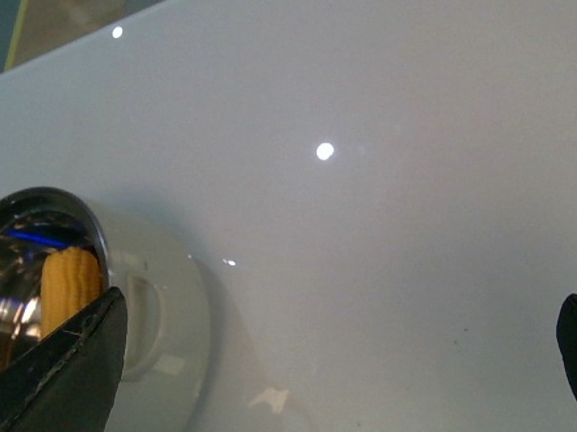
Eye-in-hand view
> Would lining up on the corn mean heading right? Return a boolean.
false
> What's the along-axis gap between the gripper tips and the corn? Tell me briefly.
About 27.0 centimeters along the axis.
